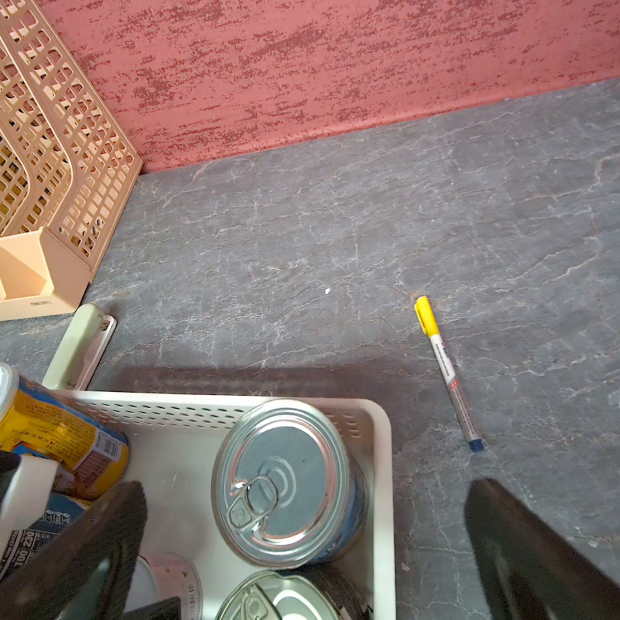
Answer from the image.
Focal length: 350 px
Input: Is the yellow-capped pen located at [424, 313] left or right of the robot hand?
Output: right
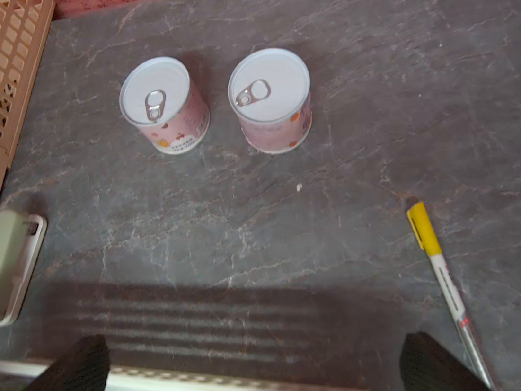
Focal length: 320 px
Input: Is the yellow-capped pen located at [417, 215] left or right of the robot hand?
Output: right
